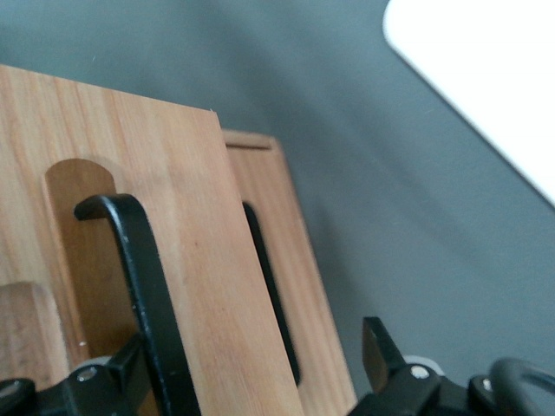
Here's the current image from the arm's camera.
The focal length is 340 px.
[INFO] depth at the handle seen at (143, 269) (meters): 0.118
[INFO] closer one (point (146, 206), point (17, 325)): point (17, 325)
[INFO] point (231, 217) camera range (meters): 0.213
